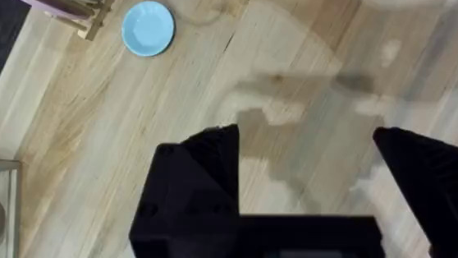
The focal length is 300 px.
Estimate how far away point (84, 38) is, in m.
0.44
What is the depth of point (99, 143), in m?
0.44
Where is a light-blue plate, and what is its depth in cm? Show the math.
Pixel: (148, 25)
Edges: (148, 1), (148, 56)
Size in pixels = 56 - 1 = 55 px
True size ≈ 7.9 cm
Depth = focal length · true size / size in pixels = 300 · 7.9 / 55 = 43.1 cm
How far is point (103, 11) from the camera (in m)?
0.44
